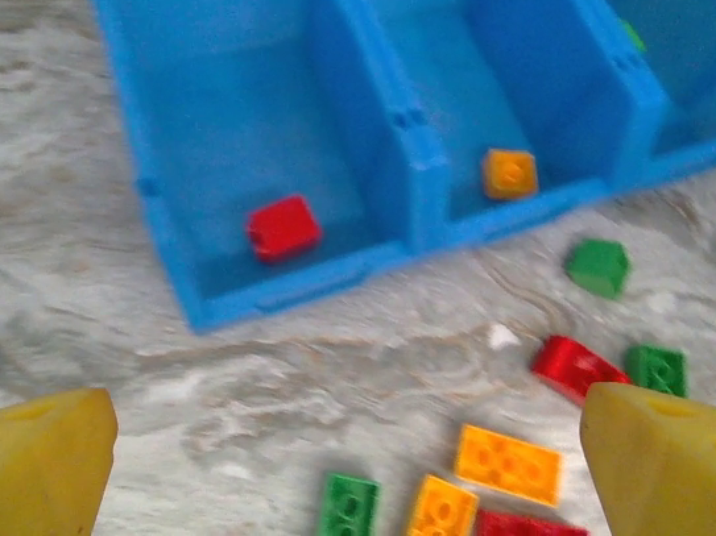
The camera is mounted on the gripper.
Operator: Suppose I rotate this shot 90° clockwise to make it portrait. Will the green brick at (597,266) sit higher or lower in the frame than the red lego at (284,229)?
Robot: lower
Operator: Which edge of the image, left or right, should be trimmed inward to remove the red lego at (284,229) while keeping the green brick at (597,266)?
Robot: left
